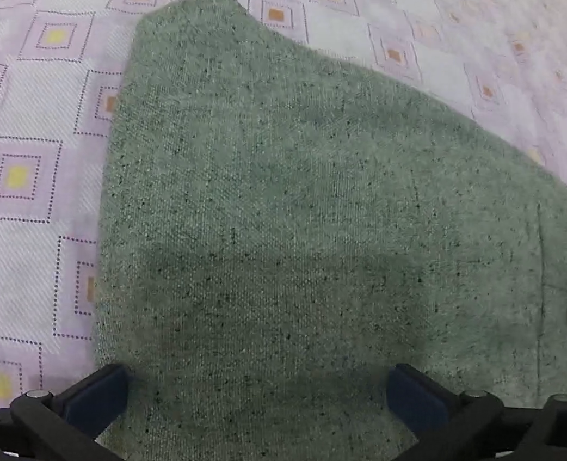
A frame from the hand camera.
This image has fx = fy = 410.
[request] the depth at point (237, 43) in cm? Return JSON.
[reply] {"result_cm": 18.7}
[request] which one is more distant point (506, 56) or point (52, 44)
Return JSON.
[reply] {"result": "point (506, 56)"}
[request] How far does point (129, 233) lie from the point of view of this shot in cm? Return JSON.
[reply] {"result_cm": 14.1}
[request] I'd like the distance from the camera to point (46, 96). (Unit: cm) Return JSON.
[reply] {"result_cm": 15.7}
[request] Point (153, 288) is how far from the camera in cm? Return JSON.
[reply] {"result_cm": 13.7}
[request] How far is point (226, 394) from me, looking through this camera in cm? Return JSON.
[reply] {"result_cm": 13.3}
